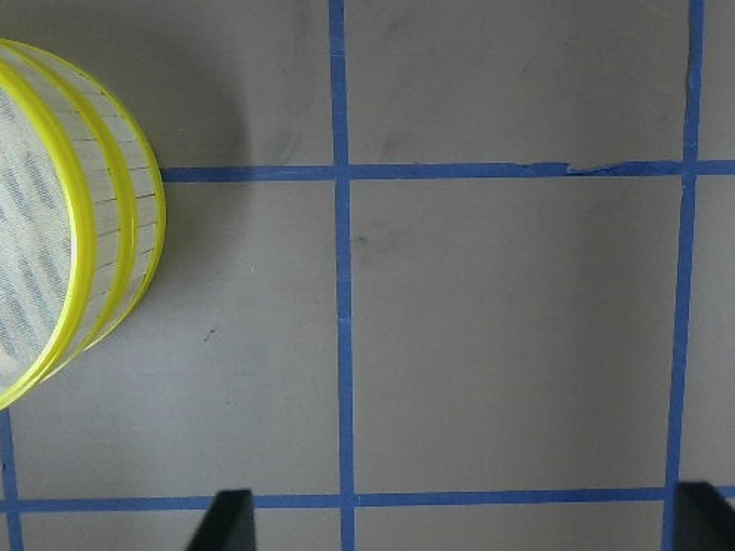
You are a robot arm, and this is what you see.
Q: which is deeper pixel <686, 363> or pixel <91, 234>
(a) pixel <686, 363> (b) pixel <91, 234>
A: a
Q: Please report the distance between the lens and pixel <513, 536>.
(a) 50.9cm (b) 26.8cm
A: a
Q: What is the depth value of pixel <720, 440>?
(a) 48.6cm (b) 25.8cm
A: a
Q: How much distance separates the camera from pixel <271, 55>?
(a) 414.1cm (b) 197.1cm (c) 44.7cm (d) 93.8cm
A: c
